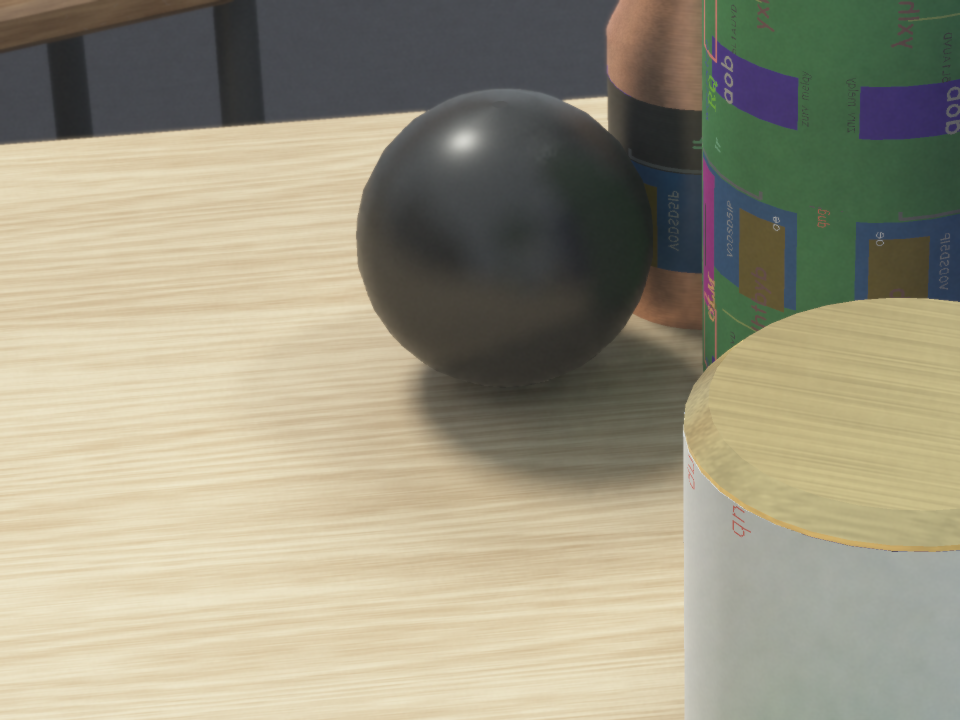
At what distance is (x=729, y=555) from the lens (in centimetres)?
56.1

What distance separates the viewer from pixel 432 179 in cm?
75.3

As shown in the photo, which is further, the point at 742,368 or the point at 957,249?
the point at 957,249

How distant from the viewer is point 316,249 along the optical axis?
33.33 inches

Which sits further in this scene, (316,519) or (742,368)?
(316,519)

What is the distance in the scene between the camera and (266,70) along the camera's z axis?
10.123 feet

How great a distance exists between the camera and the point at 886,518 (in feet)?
1.779

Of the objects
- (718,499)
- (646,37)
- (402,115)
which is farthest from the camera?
(402,115)

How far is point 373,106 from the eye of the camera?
3.018m

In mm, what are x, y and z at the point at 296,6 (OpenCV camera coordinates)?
(-168, -323, 3197)

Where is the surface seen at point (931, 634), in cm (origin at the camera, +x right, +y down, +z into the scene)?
(7.1, 4.3, 54.9)

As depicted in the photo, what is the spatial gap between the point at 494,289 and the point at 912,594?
0.721 ft

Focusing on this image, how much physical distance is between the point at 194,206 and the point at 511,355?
0.453ft

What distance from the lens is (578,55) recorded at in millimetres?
3090

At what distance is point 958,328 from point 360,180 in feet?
1.019

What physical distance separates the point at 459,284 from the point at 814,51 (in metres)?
0.097

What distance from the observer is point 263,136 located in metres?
0.899
